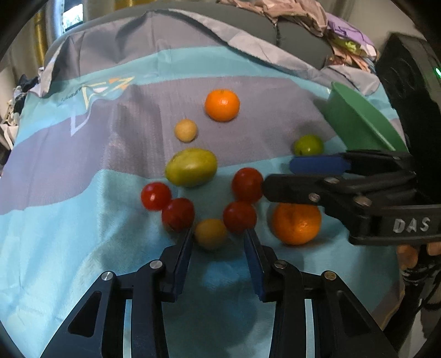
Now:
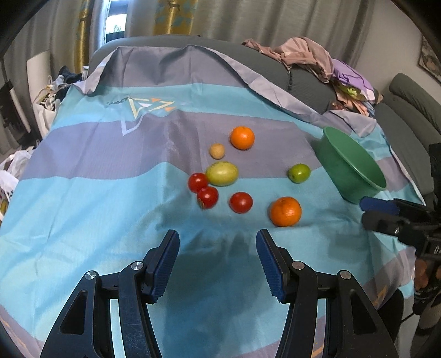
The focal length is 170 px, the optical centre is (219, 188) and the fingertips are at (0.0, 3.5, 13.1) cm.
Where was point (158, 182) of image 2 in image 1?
[95, 206]
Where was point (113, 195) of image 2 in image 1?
[60, 225]
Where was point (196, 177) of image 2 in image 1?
[151, 192]
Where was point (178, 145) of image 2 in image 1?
[126, 136]
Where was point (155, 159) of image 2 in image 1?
[97, 163]
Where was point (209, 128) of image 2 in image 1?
[176, 100]
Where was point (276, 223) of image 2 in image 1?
[284, 240]
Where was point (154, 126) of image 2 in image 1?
[102, 114]
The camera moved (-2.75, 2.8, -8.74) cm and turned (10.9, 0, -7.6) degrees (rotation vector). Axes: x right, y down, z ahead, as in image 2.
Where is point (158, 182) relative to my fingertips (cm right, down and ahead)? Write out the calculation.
Match in image 1: (95, 206)
Lens distortion: too large to triangulate
Estimated depth ≈ 19.2 cm
Right of the camera ≈ -7.3 cm
Down from the camera ≈ -0.8 cm
Offset = (right, down, depth) − fingertips = (-7.3, -0.8, 19.2) − (0.0, 3.5, 13.1) = (-7.3, -4.3, 6.1) cm
Would closing now pinch that exact spot? no
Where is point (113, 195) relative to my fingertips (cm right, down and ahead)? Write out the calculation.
Match in image 1: (60, 225)
Lens distortion: too large to triangulate
Estimated depth ≈ 19.1 cm
Right of the camera ≈ -13.8 cm
Down from the camera ≈ 0.9 cm
Offset = (right, down, depth) − fingertips = (-13.8, 0.9, 19.1) − (0.0, 3.5, 13.1) = (-13.8, -2.6, 6.0) cm
Would closing now pinch that exact spot? no
